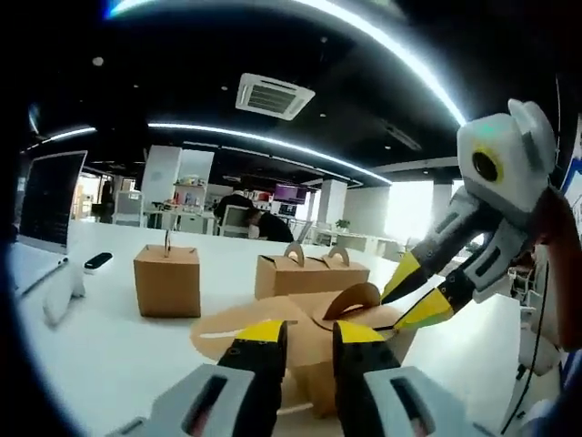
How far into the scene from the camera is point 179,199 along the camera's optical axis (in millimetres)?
3183

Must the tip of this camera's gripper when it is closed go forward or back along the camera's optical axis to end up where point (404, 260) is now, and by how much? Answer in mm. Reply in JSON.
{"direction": "forward", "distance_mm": 29}

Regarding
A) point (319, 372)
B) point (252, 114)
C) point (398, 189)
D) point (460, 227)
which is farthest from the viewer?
point (398, 189)

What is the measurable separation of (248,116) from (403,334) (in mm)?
3561

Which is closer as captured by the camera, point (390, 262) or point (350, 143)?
point (390, 262)

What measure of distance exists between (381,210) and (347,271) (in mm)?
5223

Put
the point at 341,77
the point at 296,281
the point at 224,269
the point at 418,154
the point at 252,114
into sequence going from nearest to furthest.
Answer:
the point at 296,281
the point at 224,269
the point at 341,77
the point at 252,114
the point at 418,154

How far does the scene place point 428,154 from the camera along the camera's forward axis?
3100 millimetres

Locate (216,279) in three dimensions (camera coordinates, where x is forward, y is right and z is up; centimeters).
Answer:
(39.6, -19.9, -10.1)

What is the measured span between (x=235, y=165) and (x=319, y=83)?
13.526ft

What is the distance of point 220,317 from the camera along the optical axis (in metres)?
0.130

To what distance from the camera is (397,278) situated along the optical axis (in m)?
0.151

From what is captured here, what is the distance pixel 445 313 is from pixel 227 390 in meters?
0.139

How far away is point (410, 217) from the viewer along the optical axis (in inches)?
171.98

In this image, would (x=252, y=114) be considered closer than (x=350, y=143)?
Yes

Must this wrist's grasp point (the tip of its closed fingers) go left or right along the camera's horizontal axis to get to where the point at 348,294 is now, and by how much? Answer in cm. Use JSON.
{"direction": "right", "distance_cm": 4.0}

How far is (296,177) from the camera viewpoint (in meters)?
5.777

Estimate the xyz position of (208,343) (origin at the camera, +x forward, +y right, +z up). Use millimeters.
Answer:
(95, -60, -68)

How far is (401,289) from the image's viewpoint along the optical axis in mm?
148

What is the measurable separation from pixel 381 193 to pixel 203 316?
18.218 ft

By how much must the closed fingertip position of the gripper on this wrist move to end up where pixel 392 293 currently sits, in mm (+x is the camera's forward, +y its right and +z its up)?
(26, 79, -1)

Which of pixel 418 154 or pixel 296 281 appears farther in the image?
pixel 418 154

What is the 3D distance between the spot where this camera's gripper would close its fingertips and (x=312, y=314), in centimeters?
3.1

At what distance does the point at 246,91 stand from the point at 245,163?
11.631 ft

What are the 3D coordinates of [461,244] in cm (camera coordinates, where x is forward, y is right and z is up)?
(12.3, 13.3, -0.9)

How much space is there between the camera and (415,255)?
14.6 cm

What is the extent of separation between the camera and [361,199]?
220.63 inches
